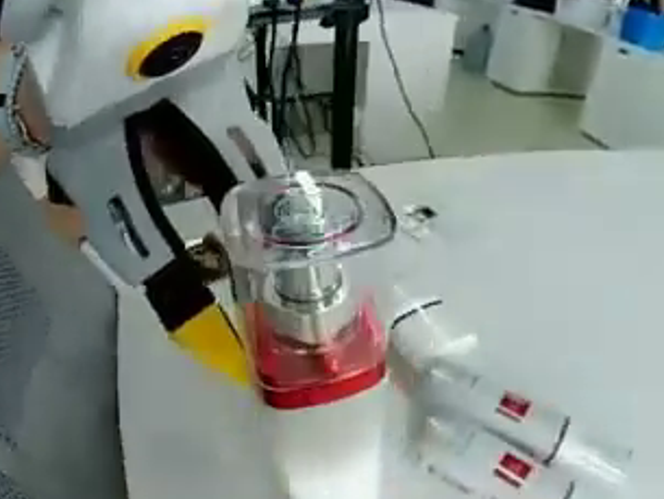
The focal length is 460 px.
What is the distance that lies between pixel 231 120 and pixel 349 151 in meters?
0.58

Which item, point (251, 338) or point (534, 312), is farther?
point (534, 312)

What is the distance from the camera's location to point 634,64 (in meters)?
2.17

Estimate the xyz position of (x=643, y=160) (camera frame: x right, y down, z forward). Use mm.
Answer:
(466, -156, 585)

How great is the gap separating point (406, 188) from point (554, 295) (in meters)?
0.20

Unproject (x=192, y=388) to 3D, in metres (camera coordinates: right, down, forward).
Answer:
(-0.089, 0.080, 0.266)

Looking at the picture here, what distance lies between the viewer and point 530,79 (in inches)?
129.30

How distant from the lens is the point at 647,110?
2.16 meters

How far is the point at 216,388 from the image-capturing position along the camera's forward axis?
0.872 feet

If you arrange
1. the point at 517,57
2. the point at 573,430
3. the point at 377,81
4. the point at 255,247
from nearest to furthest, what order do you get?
the point at 255,247, the point at 573,430, the point at 377,81, the point at 517,57

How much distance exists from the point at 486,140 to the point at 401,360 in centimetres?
241.7

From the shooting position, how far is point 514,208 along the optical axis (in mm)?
435

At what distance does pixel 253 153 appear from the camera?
193mm

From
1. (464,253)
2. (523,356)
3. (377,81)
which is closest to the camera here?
(523,356)

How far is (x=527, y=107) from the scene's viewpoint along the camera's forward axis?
3.05m

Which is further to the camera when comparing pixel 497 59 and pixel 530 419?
pixel 497 59

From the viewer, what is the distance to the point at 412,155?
220.9 centimetres

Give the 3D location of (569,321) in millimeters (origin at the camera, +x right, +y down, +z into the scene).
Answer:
(171, 51, 300)

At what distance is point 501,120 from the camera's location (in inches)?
108.70

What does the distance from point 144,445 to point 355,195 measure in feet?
0.68

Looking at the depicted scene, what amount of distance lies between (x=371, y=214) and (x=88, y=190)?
0.370 ft

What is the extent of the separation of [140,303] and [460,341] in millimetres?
237

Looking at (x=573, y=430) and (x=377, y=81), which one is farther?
(x=377, y=81)
